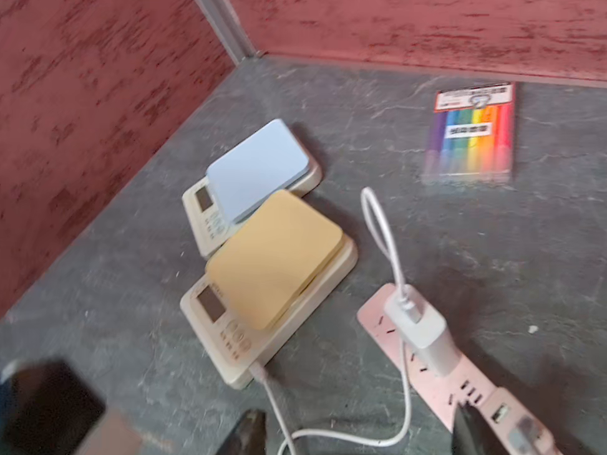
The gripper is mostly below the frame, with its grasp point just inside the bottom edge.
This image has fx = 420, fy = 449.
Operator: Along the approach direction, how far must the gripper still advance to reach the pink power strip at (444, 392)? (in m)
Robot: 0.157 meters
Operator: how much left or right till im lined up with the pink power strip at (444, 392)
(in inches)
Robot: 2.6 inches to the right
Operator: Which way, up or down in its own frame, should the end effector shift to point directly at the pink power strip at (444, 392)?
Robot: down
